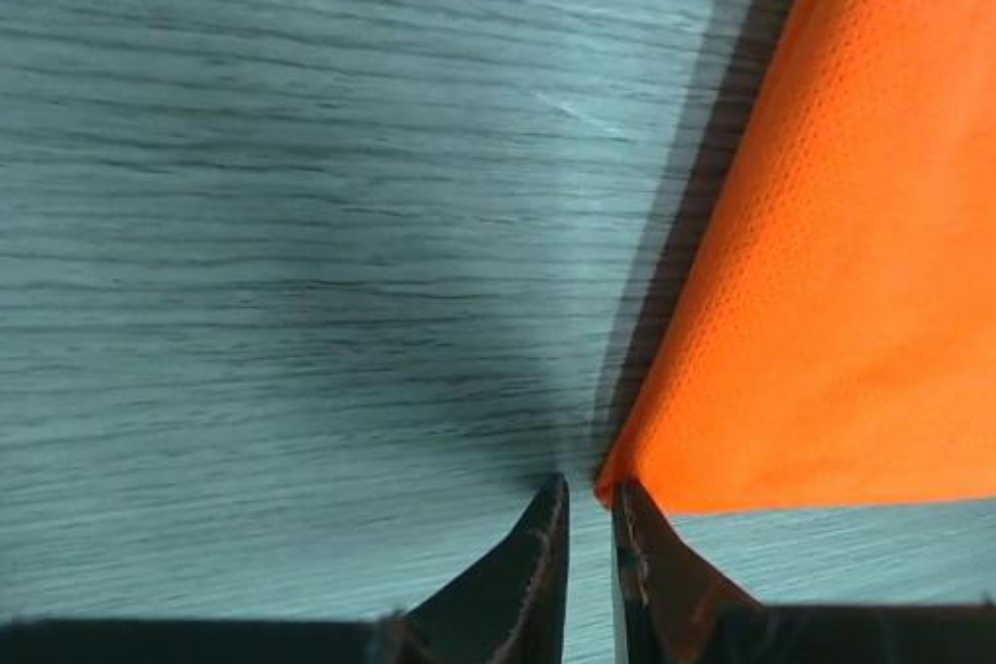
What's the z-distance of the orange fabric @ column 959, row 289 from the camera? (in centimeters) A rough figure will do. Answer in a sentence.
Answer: I'd estimate 16 cm.
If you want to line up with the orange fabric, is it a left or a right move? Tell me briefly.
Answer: Right.
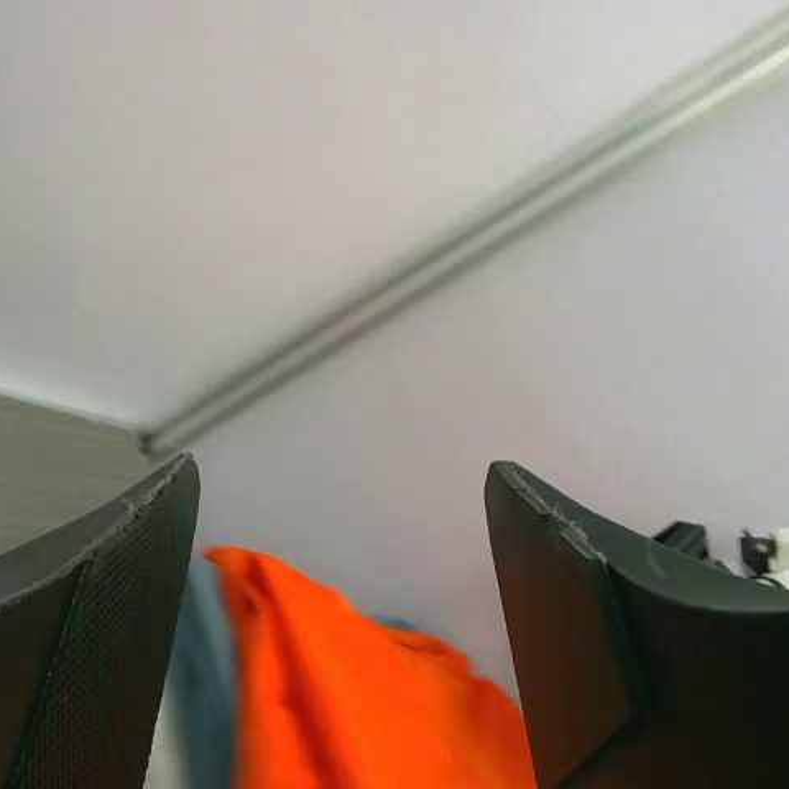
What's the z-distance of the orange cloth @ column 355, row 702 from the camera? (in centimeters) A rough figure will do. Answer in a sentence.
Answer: I'd estimate 30 cm.
